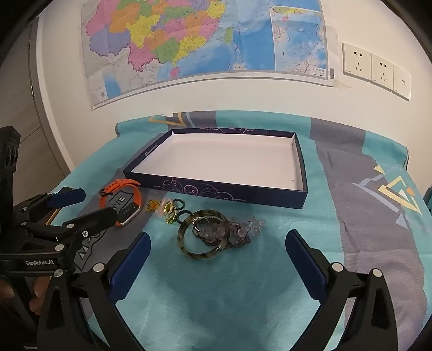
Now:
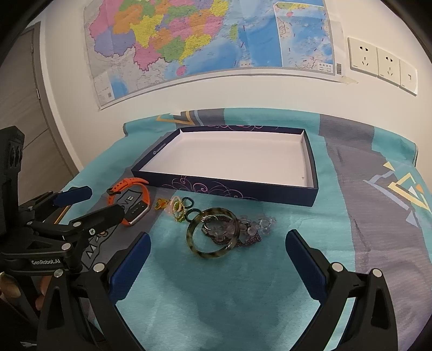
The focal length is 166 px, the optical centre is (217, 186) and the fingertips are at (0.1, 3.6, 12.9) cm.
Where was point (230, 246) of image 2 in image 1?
[220, 247]
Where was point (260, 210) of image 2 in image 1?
[249, 212]
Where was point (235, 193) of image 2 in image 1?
[225, 195]
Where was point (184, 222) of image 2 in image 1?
[175, 223]
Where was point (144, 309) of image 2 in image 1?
[136, 309]
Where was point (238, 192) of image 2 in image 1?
[228, 194]
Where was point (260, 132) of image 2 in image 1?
[251, 135]
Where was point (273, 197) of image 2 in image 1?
[263, 199]
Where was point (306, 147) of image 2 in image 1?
[296, 150]
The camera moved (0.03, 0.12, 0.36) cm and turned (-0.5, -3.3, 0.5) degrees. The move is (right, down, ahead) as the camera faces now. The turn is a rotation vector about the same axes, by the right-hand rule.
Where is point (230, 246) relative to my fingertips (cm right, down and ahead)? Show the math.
Match in image 1: (220, 247)
Lens distortion: small
With the camera's turn undone = (220, 247) rotated by (0.5, 3.3, -0.5) degrees = (230, 245)
Disparity in y = 245 - 246 = -1 px, too small to triangulate
Depth ≈ 15.7 cm
Right of the camera ≈ 1.3 cm
Down from the camera ≈ 5.9 cm
Offset = (right, down, depth) - fingertips = (1.3, 5.9, 15.7) - (0.1, 3.6, 12.9) = (1.2, 2.3, 2.8) cm
Between the fingers? no
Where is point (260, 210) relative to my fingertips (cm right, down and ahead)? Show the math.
Match in image 1: (249, 212)
Lens distortion: small
With the camera's turn undone = (249, 212) rotated by (0.5, 3.3, -0.5) degrees = (259, 211)
Disparity in x = 259 - 260 = -1 px, too small to triangulate
Depth ≈ 20.0 cm
Right of the camera ≈ 5.3 cm
Down from the camera ≈ 3.0 cm
Offset = (right, down, depth) - fingertips = (5.3, 3.0, 20.0) - (0.1, 3.6, 12.9) = (5.2, -0.6, 7.1) cm
Between the fingers? no
